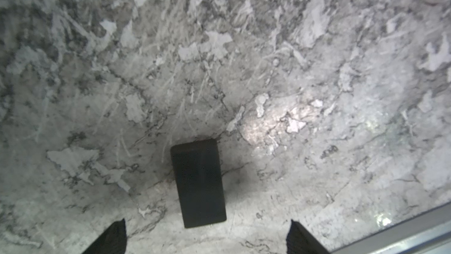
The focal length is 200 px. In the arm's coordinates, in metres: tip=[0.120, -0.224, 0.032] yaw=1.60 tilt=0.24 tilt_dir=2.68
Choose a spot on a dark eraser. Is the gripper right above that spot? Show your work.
Dark eraser: pixel (195, 156)
Going straight down, the gripper lands at: (199, 209)
Error right in the image ≈ -0.002 m
Error up in the image ≈ 0.028 m
Image right, in the arm's axes = (cos(yaw), sin(yaw)) = (cos(1.60), sin(1.60)) = (-0.029, 1.000)
Image up, in the arm's axes = (-sin(yaw), cos(yaw)) = (-1.000, -0.029)
Move = error right × image right + error up × image up = -0.002 × (-0.029, 1.000) + 0.028 × (-1.000, -0.029) = (-0.028, -0.003) m
New position = tip + move = (0.120, -0.224) + (-0.028, -0.003) = (0.092, -0.227) m
Length of the move = √((-0.028)² + (-0.003)²) = 0.028 m
Lined up (within 0.02 m)? 0.028 ≥ 0.02, so no
